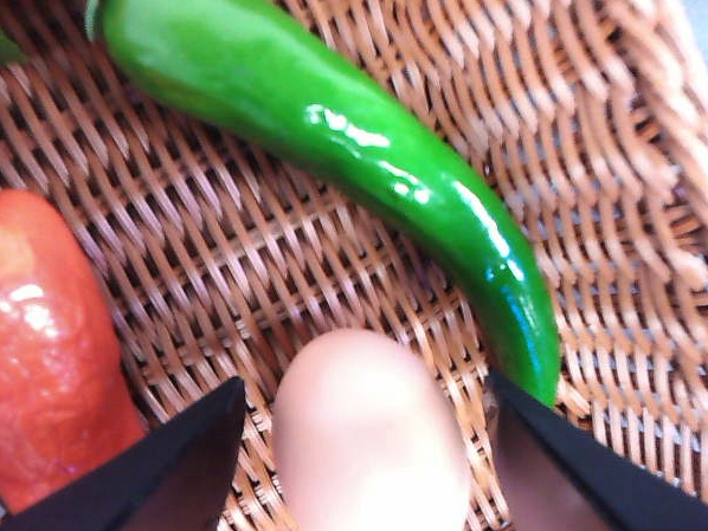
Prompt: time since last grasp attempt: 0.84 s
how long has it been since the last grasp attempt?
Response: it's been 0.84 s since the last grasp attempt.

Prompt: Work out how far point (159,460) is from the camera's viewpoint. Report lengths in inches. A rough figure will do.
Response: 3 inches

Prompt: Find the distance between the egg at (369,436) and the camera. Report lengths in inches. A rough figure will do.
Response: 4 inches

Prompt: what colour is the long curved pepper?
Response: the long curved pepper is bright green.

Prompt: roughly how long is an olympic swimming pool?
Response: about 50 metres

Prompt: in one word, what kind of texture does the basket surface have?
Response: woven

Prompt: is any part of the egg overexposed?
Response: yes, the lower part of the egg is washed out to nearly white.

